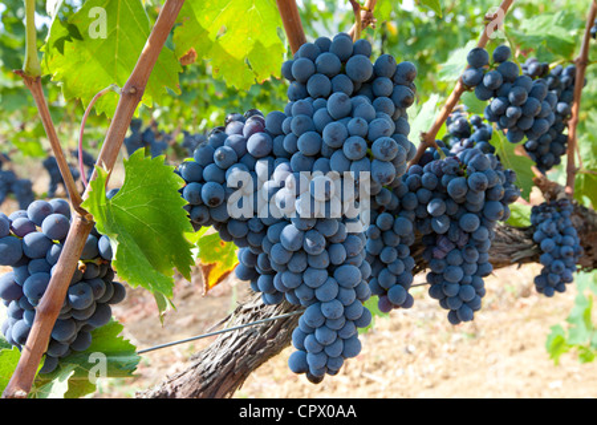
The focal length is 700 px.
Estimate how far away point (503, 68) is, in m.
0.599
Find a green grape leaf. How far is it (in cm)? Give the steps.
Location: (145, 223)
Opposite edges: (129, 158), (162, 306)
Apparent size = √((162 − 129)² + (306 − 158)²) = 152 px
True size ≈ 9.9 cm
Distance from the camera = focal length × true size ÷ apparent size = 700 × 9.9 ÷ 152 = 45.6 cm
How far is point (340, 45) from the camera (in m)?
0.464
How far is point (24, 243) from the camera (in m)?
0.453
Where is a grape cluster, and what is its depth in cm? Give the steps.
Location: (308, 190)
Opposite edges: (289, 365), (337, 36)
Apparent size = √((337 − 289)² + (365 − 36)²) = 332 px
True size ≈ 22.1 cm
Distance from the camera = focal length × true size ÷ apparent size = 700 × 22.1 ÷ 332 = 46.6 cm
